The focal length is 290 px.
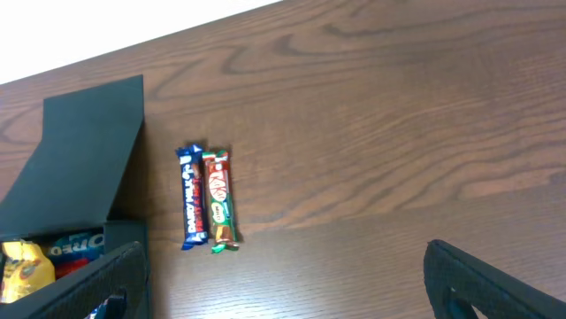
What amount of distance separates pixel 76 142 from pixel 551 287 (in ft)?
2.215

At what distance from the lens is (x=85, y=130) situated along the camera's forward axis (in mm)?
476

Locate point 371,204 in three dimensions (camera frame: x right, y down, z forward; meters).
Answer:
(0.119, 0.060, 0.373)

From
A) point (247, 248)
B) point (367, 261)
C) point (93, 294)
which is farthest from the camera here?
point (247, 248)

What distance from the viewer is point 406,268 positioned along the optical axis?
352mm

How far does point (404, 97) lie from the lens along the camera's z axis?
1.281 feet

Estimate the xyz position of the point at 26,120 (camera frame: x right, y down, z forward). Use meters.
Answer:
(-0.459, -0.067, 0.515)

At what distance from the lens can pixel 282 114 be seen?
42.1cm

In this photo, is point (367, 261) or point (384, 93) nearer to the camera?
point (367, 261)

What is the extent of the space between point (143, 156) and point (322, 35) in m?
0.334

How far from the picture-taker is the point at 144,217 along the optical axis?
0.434 metres

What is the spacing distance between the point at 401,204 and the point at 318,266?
0.438 feet

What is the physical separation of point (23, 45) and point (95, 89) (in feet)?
0.427

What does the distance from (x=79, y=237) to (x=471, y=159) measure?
54.4 centimetres

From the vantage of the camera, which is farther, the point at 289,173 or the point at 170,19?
the point at 170,19

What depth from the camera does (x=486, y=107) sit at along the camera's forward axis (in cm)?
36.7

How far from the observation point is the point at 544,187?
339mm

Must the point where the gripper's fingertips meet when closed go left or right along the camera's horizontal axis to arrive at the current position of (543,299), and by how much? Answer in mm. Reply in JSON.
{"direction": "right", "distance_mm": 54}

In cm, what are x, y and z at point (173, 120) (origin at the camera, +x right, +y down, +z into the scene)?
(-16.9, -6.0, 45.5)

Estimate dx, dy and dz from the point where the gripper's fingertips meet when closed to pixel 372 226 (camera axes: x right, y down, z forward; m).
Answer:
(0.119, 0.053, 0.274)

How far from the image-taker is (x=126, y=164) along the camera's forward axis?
40.7cm

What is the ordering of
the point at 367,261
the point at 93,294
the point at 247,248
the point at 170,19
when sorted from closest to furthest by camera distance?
the point at 93,294
the point at 367,261
the point at 247,248
the point at 170,19

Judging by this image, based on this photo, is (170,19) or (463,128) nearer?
(463,128)

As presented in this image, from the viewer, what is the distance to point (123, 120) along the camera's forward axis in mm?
469

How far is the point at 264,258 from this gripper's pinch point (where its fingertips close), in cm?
31.1

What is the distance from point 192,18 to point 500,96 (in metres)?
0.467

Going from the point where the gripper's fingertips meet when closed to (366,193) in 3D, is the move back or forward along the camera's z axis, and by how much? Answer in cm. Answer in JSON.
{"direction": "forward", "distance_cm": 28.3}
